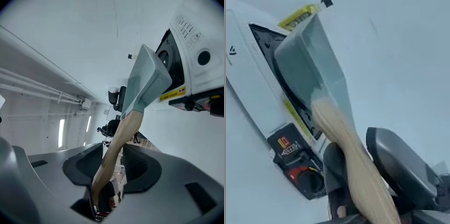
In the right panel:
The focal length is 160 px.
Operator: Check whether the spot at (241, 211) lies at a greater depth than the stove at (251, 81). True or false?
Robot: False
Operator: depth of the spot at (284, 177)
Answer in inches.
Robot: 11.3
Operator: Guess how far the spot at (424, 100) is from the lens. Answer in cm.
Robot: 67.4
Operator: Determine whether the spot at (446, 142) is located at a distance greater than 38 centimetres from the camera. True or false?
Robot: True
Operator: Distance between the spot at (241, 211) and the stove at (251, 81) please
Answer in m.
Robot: 0.182
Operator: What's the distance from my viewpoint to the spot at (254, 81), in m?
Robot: 0.251
